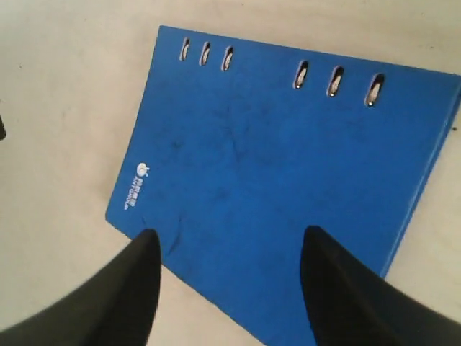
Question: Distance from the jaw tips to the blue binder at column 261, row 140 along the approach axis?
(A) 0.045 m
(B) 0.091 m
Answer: (B)

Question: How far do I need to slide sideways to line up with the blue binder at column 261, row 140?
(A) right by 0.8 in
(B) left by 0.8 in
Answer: (A)

